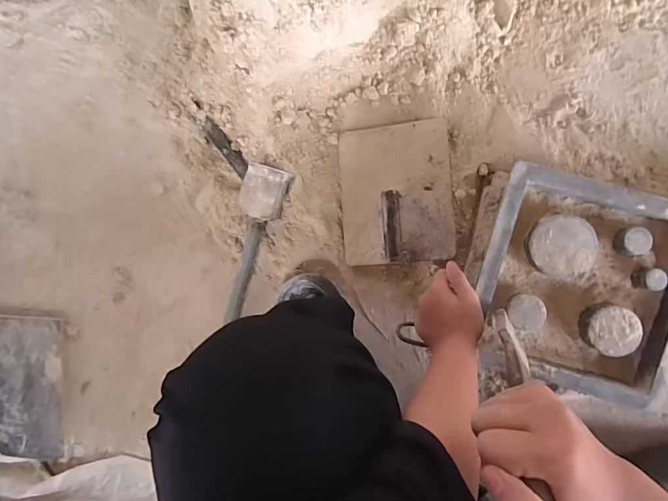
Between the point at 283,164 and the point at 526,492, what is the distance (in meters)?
0.505

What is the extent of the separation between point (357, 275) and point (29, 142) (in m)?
0.635

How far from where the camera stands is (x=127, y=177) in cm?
70.9

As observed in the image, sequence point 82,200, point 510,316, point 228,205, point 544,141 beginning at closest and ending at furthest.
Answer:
point 510,316, point 544,141, point 228,205, point 82,200

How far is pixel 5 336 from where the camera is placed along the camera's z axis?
73.4cm

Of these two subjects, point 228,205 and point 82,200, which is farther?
point 82,200

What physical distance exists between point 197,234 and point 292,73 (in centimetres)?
29.4

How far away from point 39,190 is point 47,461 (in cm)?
47.0

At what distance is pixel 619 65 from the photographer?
1.763 feet

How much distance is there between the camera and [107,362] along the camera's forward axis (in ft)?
2.321

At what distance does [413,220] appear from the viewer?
59.0 centimetres

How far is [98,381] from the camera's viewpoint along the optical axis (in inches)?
28.01

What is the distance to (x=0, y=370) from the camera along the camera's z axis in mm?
741

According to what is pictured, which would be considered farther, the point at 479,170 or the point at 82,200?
the point at 82,200

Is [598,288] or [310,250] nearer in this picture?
[598,288]

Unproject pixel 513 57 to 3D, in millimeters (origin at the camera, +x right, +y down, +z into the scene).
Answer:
(264, -283, 569)

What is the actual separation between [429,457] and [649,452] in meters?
0.467

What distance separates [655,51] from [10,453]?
1.196m

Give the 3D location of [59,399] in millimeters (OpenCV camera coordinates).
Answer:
(-458, 250, 712)

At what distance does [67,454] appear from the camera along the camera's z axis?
28.63 inches

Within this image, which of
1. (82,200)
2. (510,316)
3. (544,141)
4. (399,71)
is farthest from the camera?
(82,200)

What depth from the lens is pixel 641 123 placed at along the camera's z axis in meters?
0.532

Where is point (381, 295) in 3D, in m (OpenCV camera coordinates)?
(0.075, 0.069, 0.613)
